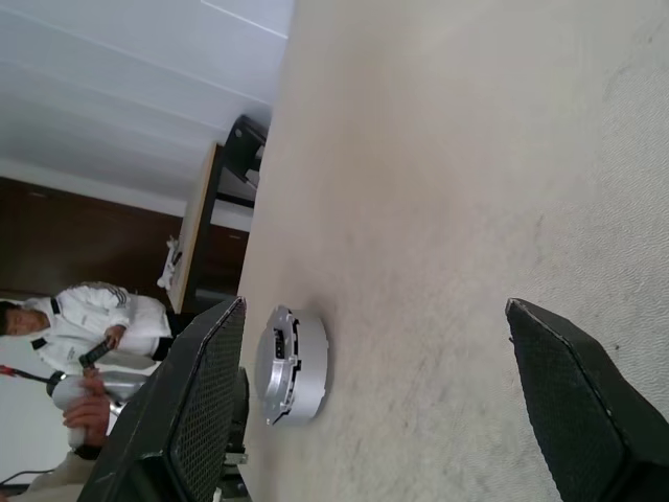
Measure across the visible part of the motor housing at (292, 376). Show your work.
Real span ≈ 9.2 cm
Endpoints: (292, 310), (292, 425)
Span in pixels = 425 - 310 = 115 px
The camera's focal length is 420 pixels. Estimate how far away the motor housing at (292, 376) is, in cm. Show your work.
Depth = focal length × real span / span in pixels = 420 × 9.2 / 115 = 33.6 cm
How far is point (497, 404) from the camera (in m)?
0.173
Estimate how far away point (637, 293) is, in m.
0.132
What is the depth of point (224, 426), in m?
0.081
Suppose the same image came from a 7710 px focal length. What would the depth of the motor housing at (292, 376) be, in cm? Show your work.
Depth = focal length × real span / span in pixels = 7710 × 9.2 / 115 = 616.8 cm
